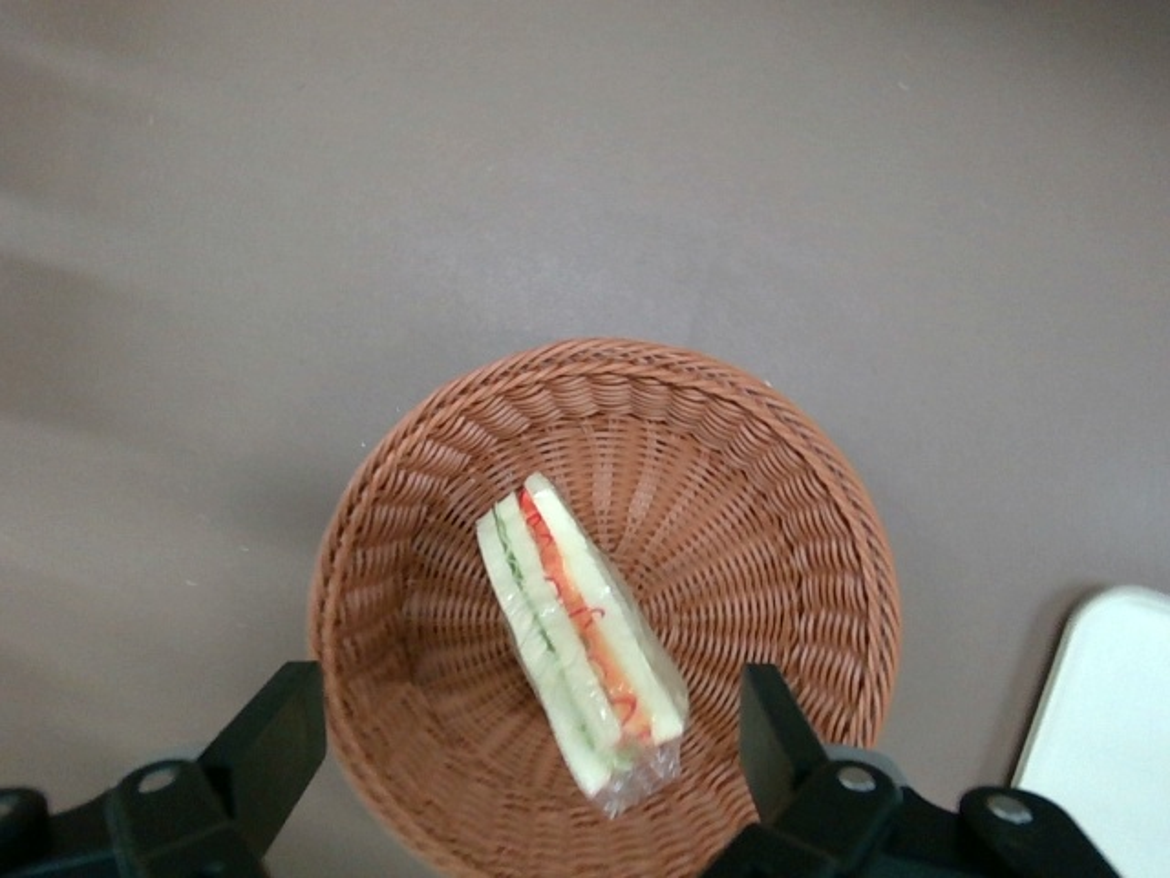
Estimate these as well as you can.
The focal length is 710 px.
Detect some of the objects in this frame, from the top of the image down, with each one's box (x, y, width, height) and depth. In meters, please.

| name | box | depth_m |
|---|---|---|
| brown wicker basket | [311, 338, 588, 540] | 0.388 |
| wrapped sandwich | [477, 474, 212, 342] | 0.285 |
| white plastic board | [1015, 585, 155, 293] | 0.416 |

